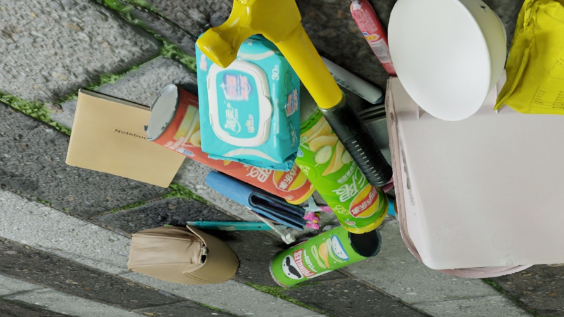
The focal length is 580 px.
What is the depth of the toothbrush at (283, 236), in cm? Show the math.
Edges: (249, 208), (289, 244)
True size across the view ≈ 8.7 cm
Apparent size = √((289 - 249)² + (244 - 208)²) = 54 px
Distance = focal length × true size / apparent size = 580 × 8.7 / 54 = 93.4 cm
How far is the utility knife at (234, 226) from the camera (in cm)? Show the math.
Edges: (189, 225), (269, 226)
True size across the view ≈ 13.9 cm
Apparent size = √((269 - 189)² + (226 - 225)²) = 80 px
Distance = focal length × true size / apparent size = 580 × 13.9 / 80 = 100.8 cm
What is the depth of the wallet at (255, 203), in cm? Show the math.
Edges: (205, 178), (305, 221)
True size across the view ≈ 15.2 cm
Apparent size = √((305 - 205)² + (221 - 178)²) = 109 px
Distance = focal length × true size / apparent size = 580 × 15.2 / 109 = 80.9 cm
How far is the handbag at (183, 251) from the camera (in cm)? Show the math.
Edges: (130, 246), (240, 264)
True size across the view ≈ 19.3 cm
Apparent size = √((240 - 130)² + (264 - 246)²) = 111 px
Distance = focal length × true size / apparent size = 580 × 19.3 / 111 = 100.8 cm
